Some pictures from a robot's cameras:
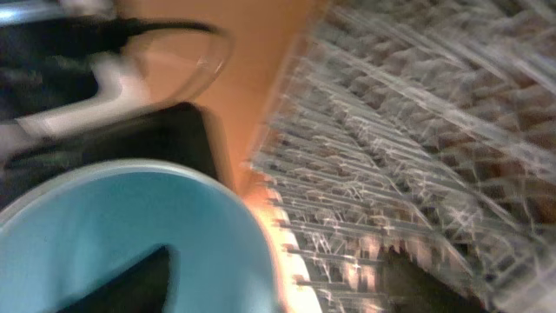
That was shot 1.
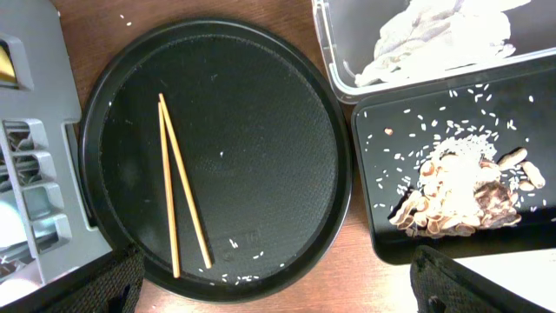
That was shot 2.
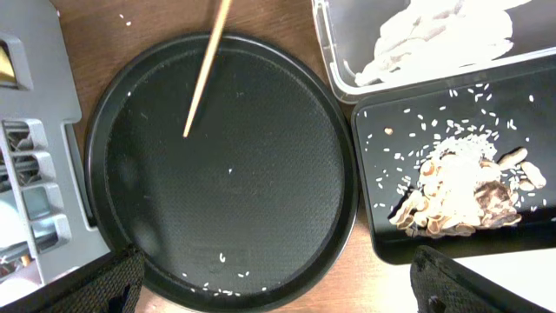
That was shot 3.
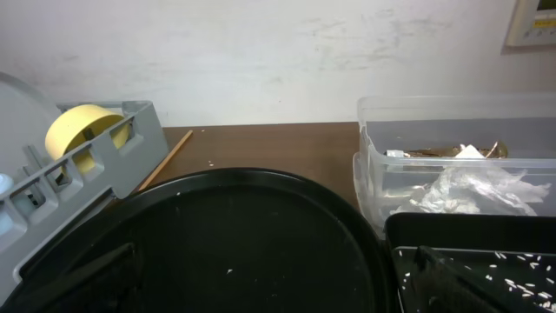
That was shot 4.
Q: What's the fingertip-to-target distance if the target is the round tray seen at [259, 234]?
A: Something like 9.8 in.
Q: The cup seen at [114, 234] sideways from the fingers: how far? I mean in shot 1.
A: 3.4 in to the left, more or less.
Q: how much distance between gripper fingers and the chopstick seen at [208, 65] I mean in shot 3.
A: It's 12.2 in.
